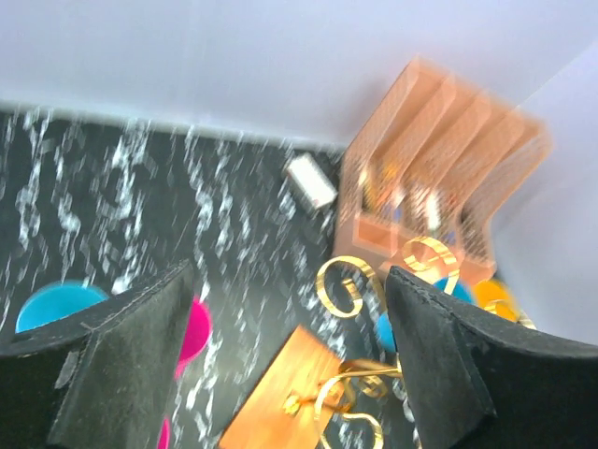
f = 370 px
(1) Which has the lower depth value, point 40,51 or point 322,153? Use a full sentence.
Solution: Between point 322,153 and point 40,51, the nearer to the camera turns out to be point 40,51.
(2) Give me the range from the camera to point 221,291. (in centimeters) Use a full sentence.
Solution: Point 221,291 sits 61.4 cm from the camera.
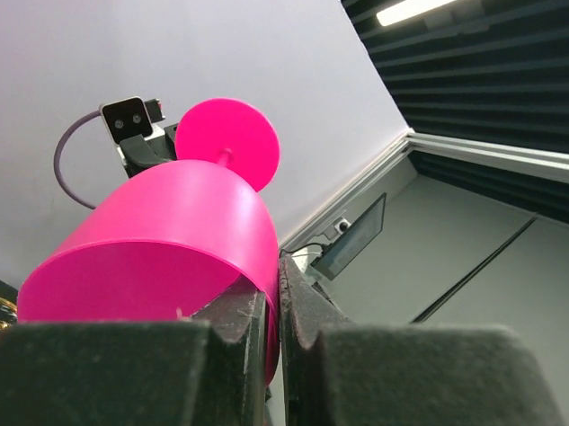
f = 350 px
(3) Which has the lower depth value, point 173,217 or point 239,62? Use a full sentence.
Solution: Between point 239,62 and point 173,217, the nearer to the camera turns out to be point 173,217.
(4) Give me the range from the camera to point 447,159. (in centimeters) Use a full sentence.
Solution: Point 447,159 sits 345.8 cm from the camera.
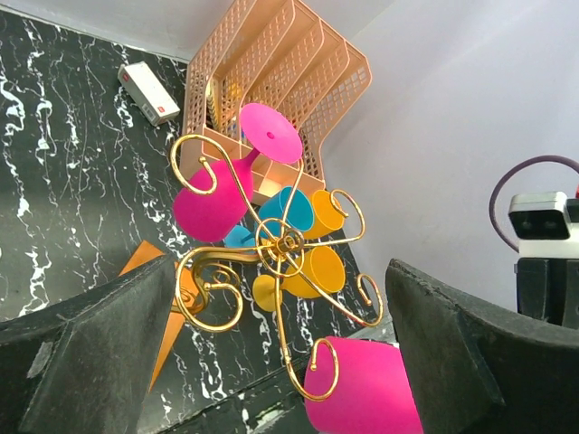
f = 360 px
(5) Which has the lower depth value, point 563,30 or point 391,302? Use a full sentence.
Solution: Between point 391,302 and point 563,30, the nearer to the camera turns out to be point 391,302.
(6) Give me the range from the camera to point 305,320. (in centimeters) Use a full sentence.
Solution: Point 305,320 sits 74.2 cm from the camera.
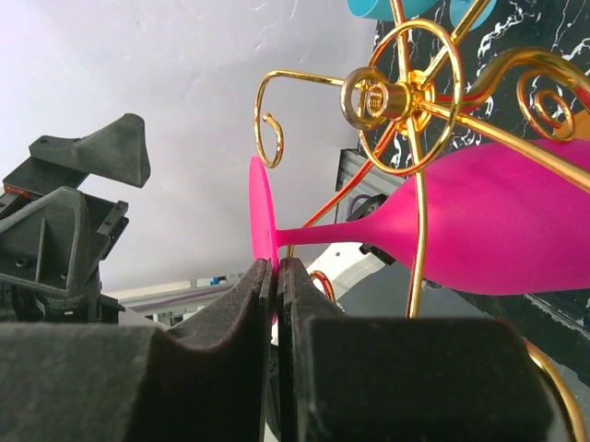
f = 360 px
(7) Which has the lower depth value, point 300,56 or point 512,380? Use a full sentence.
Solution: Between point 512,380 and point 300,56, the nearer to the camera turns out to be point 512,380.
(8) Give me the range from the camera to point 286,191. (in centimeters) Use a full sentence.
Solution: Point 286,191 sits 77.2 cm from the camera.
